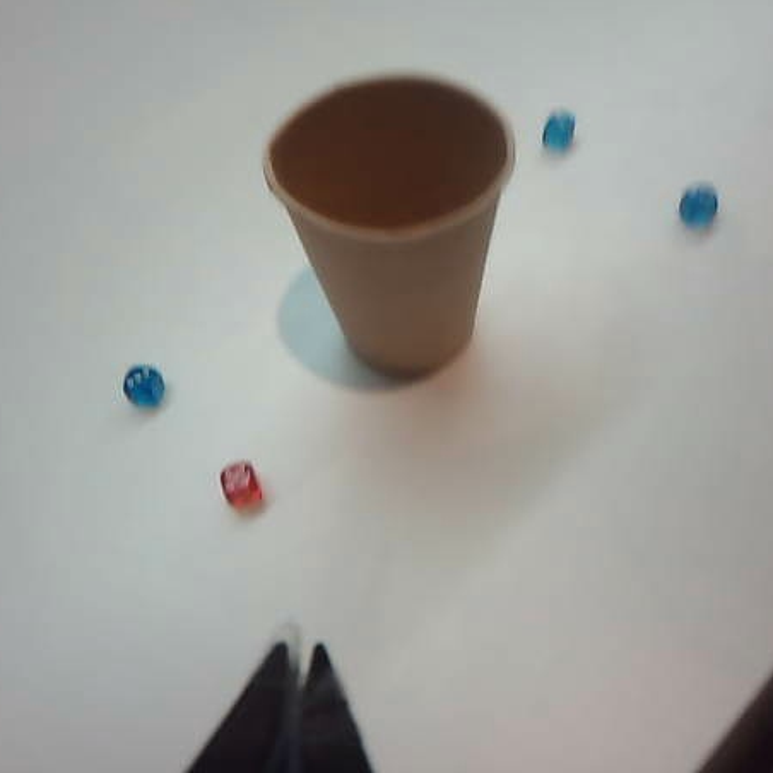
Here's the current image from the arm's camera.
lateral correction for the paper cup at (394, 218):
Right: 1.5 centimeters
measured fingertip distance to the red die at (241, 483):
17.7 centimeters
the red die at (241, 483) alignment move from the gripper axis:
Left: 3.7 centimeters, then down: 8.7 centimeters
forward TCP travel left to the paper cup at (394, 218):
22.0 centimeters
